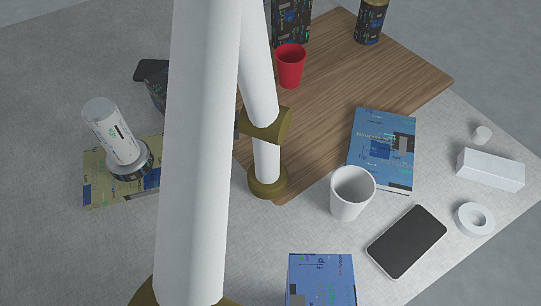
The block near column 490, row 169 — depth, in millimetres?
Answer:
The camera is 650mm from the block near column 490, row 169.
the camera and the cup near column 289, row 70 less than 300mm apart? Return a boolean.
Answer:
false
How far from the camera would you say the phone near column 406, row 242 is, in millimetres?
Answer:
Close to 600mm.
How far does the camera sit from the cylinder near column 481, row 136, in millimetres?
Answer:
About 708mm.
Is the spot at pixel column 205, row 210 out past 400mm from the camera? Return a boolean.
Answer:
false
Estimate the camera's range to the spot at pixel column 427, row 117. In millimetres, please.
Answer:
Around 771mm.
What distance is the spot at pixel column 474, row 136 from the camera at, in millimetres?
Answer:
722mm from the camera.
